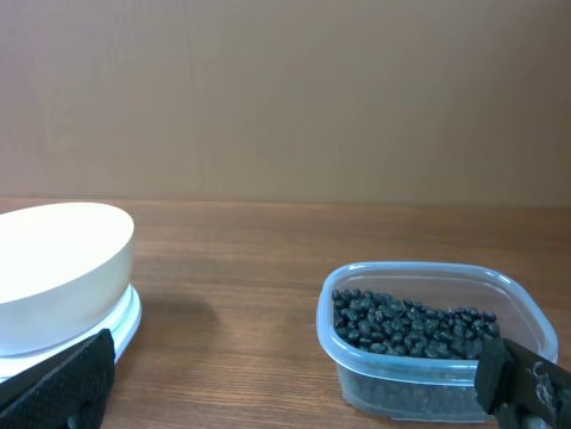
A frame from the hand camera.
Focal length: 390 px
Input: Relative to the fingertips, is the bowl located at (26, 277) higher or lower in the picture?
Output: higher
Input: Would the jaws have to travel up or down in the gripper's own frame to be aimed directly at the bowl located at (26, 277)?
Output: down
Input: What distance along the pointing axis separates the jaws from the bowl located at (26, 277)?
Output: approx. 24.0 cm
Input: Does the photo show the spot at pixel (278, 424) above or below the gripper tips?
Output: below
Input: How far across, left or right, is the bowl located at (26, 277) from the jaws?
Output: left: 27.1 cm
